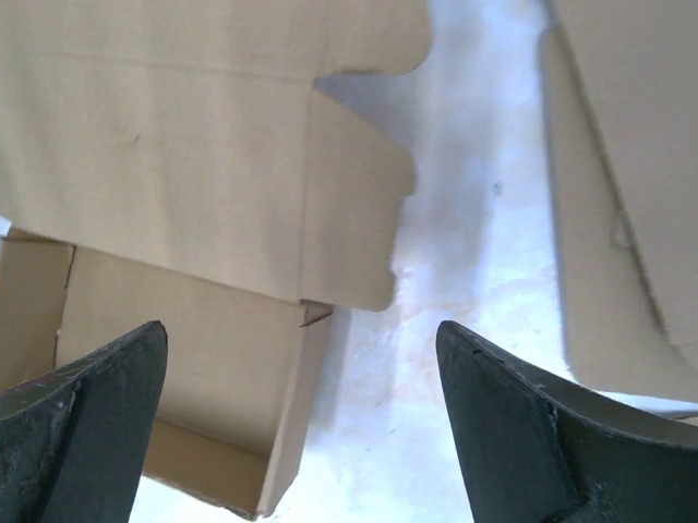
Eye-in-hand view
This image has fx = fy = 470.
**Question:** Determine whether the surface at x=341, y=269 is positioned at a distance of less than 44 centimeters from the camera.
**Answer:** yes

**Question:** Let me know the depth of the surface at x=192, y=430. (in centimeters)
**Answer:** ~27.8 centimeters

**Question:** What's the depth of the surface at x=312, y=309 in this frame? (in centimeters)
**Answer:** ~22.2 centimeters

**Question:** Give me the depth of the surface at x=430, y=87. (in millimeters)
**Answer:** ~221 millimeters

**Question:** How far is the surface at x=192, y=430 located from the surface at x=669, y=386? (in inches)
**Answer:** ~9.7 inches

